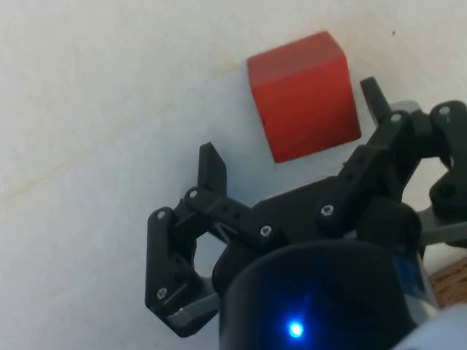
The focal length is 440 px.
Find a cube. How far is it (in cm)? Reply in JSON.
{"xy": [305, 95], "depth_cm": 22.4}
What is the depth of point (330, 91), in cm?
22.3
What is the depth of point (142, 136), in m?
0.29
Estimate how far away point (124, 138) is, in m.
0.29
